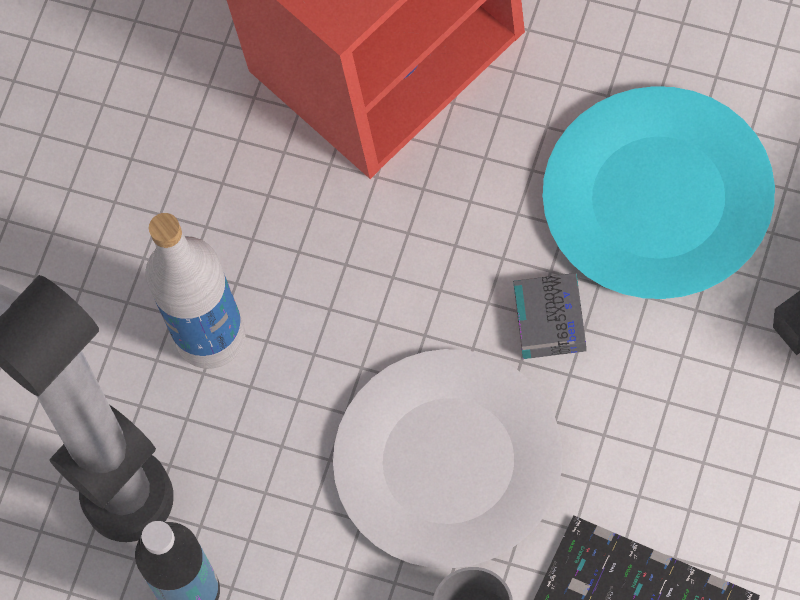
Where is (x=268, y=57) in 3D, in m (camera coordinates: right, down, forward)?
(-0.140, -0.259, 3.058)

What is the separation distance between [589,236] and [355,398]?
30.6 centimetres

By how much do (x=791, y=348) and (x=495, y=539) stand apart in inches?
14.62

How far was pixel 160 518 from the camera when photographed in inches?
116.91

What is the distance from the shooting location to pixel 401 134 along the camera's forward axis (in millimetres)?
3113

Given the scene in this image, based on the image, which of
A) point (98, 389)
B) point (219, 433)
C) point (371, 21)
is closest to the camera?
point (98, 389)

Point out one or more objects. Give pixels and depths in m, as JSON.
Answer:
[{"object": "box", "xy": [549, 316], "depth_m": 3.009}, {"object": "bottle", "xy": [193, 296], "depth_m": 2.870}]

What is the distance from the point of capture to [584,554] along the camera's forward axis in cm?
293.0

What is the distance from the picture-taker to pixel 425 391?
301.1cm

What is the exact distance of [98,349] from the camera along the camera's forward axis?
10.069 ft

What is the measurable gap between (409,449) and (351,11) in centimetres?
46.9

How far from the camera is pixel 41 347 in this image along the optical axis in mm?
2482

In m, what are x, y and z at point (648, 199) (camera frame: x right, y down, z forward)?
(0.266, -0.108, 3.071)

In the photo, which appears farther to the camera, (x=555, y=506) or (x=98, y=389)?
(x=555, y=506)

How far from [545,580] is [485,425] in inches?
7.10

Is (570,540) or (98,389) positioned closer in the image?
(98,389)

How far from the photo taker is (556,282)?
3.02 meters

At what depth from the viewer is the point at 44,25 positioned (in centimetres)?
321.6
